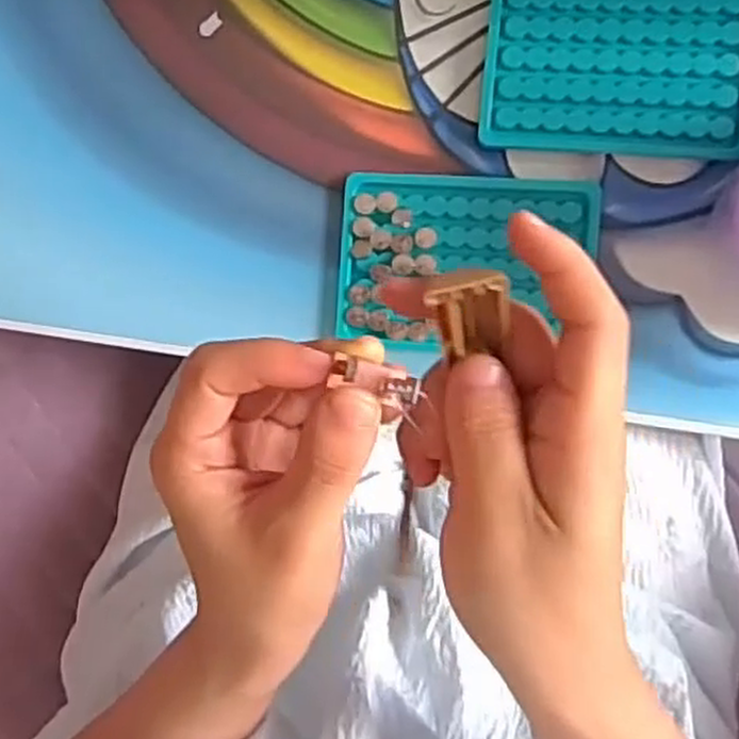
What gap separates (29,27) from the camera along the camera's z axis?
44.0cm

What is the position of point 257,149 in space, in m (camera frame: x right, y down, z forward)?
(-0.066, -0.128, 0.468)

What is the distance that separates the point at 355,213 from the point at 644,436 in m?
0.194

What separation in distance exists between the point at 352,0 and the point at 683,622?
36.8 centimetres

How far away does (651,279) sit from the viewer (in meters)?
0.475

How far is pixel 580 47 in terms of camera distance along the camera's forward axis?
17.71 inches

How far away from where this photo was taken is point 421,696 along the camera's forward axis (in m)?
0.402

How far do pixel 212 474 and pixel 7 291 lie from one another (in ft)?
0.940

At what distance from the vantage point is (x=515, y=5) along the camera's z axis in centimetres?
44.6

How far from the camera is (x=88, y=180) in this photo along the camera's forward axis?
46.0 centimetres

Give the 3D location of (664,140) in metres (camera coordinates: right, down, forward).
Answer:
(0.145, -0.120, 0.456)

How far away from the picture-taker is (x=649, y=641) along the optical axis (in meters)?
0.443

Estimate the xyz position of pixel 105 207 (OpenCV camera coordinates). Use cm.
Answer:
(-15.6, -9.7, 46.5)

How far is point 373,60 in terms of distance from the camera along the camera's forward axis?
0.455 m

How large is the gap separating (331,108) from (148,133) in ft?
0.348

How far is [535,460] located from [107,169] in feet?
1.065

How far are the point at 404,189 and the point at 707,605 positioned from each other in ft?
0.926

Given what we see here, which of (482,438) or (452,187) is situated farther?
(452,187)

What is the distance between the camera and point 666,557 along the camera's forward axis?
490mm
